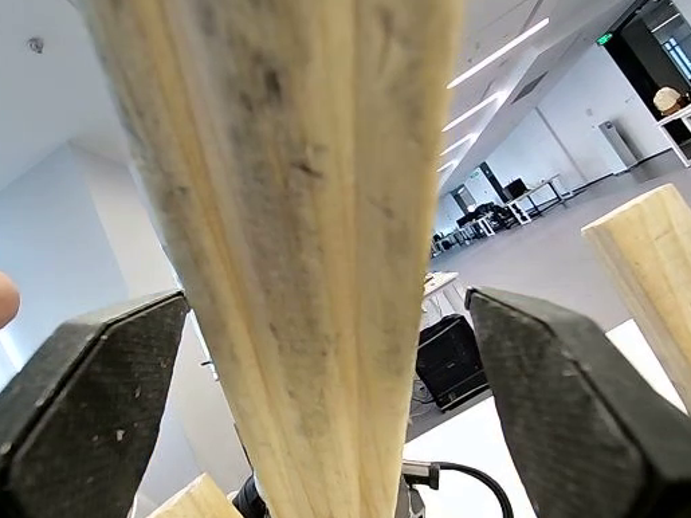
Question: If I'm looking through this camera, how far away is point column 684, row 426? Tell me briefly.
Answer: Maybe 52 mm.

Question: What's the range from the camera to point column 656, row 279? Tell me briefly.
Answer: It's 162 mm away.

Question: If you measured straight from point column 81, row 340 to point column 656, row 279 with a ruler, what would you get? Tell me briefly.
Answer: Around 189 mm, point to point.

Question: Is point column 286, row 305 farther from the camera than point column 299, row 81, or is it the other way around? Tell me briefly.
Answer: I think point column 286, row 305.

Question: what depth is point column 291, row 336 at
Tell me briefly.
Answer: Roughly 72 mm.

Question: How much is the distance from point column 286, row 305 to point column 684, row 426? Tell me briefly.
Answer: 57 mm

